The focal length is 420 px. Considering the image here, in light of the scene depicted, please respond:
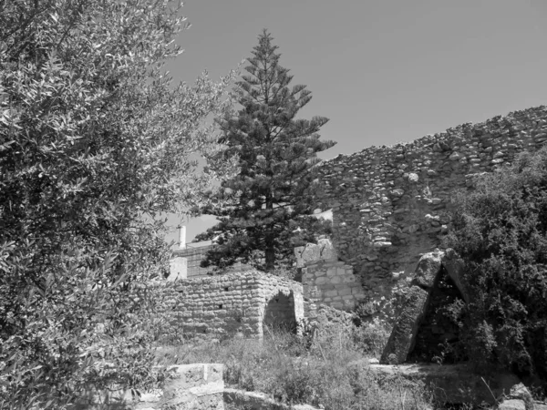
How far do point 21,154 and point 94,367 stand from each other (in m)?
1.51

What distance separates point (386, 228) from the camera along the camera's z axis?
33.1 ft

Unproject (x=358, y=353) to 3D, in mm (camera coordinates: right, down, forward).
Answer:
(1496, 2599, 7434)

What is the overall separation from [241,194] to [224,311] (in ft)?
26.4

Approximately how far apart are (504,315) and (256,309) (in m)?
6.17

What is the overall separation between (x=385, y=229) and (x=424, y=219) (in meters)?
0.92

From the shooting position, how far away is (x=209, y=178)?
4707 mm

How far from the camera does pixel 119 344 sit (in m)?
2.92

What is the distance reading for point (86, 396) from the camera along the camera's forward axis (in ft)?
10.2

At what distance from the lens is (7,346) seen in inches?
93.7

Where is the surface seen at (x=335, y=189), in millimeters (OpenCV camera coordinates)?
(1595, -414, 10984)

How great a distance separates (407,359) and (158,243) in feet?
14.1

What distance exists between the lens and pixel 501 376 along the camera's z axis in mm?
4906

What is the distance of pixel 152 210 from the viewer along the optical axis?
362 centimetres

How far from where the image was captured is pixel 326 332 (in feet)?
29.2

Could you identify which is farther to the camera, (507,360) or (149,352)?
(507,360)

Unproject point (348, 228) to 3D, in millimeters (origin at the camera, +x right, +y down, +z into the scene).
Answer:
(1875, 580, 10562)

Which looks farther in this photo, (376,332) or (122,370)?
(376,332)

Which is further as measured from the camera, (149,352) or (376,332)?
(376,332)

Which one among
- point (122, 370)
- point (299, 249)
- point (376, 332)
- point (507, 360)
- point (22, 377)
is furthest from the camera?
point (299, 249)

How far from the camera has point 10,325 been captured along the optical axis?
2664mm

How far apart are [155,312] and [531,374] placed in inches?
167

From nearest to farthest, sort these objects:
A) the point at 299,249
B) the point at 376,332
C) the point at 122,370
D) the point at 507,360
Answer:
the point at 122,370
the point at 507,360
the point at 376,332
the point at 299,249
